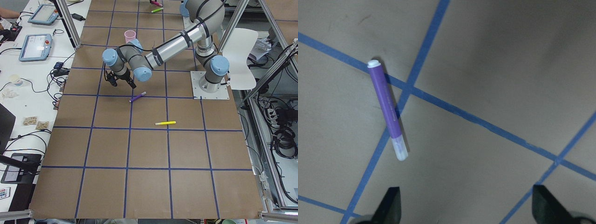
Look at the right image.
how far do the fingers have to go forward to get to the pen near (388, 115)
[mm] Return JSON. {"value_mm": 114}
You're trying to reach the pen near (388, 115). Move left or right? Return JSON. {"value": "left"}
